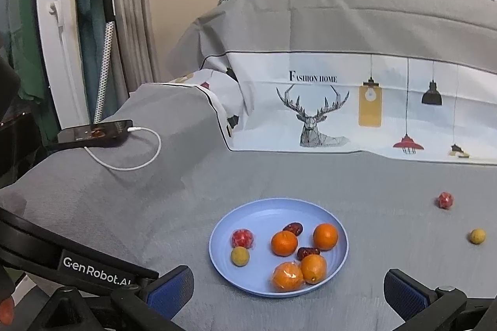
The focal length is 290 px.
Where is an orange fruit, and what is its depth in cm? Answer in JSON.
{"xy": [284, 243], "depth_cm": 40.7}
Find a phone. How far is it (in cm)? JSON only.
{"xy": [103, 133], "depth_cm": 39.7}
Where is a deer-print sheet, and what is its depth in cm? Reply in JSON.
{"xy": [390, 107], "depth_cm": 70.6}
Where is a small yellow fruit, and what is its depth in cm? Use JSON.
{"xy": [240, 255], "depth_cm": 39.5}
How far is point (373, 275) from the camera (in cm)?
38.2
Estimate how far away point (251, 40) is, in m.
0.710
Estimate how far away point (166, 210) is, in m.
0.469
